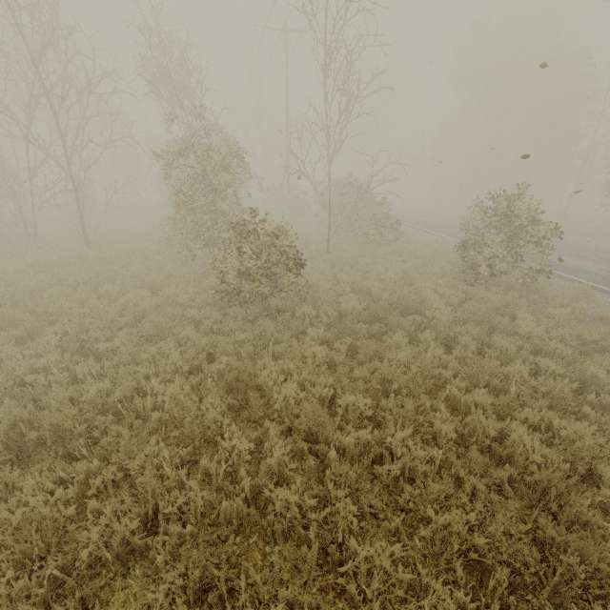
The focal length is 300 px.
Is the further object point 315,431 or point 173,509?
point 315,431

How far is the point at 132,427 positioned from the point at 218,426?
1.41m

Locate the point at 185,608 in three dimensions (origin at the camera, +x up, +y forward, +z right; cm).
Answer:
(-264, 265, -104)

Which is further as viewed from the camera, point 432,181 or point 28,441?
point 432,181

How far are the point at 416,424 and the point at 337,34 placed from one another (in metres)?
11.9

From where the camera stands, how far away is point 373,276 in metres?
10.7

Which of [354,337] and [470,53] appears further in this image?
[470,53]

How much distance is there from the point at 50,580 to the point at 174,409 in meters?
2.16

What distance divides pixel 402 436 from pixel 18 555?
447 centimetres

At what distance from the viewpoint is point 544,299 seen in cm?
963

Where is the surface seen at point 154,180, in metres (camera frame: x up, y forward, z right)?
(10.92, 26.78, -13.18)

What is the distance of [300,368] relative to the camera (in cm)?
621

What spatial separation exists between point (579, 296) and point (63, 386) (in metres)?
13.1

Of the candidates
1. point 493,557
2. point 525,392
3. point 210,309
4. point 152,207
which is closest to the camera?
point 493,557

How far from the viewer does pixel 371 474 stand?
430 centimetres

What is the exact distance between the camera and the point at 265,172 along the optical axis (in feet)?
111

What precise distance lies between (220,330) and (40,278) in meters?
6.20

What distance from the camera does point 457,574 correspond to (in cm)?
293

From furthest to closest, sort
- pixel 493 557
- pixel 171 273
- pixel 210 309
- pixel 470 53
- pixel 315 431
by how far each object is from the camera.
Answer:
pixel 470 53
pixel 171 273
pixel 210 309
pixel 315 431
pixel 493 557

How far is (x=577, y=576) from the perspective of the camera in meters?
2.94

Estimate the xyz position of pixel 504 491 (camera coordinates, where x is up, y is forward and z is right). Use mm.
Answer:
(-2496, 4086, 2675)

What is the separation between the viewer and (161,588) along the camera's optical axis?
2691 millimetres
